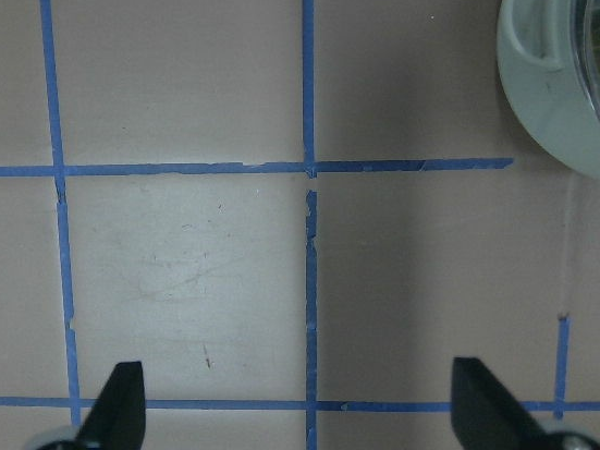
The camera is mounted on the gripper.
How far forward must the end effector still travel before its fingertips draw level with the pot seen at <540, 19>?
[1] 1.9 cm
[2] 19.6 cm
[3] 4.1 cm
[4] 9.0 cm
2
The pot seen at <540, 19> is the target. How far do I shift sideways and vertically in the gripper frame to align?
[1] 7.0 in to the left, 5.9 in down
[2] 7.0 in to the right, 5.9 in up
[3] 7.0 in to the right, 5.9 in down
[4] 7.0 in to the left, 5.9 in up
2
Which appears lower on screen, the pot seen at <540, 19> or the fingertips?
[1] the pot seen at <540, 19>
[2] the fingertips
2
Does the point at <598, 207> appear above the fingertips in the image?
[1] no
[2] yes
2
